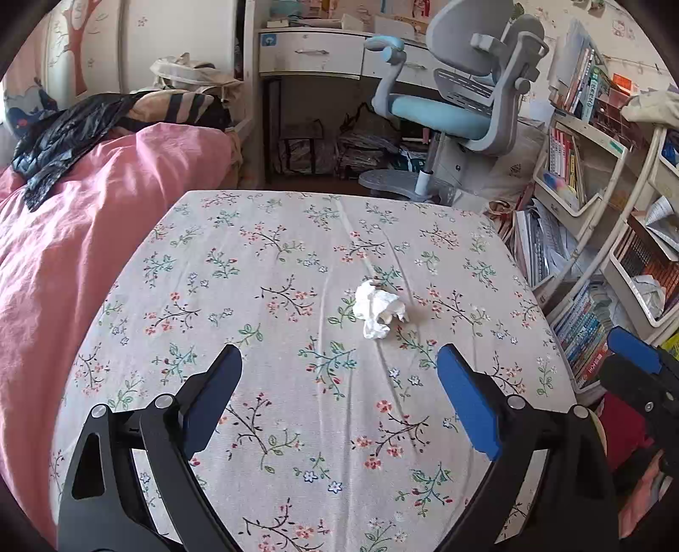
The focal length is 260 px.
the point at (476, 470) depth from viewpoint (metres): 0.134
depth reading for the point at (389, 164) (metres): 1.356
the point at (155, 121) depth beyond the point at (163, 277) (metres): 0.210
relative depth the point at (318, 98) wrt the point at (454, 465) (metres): 1.163
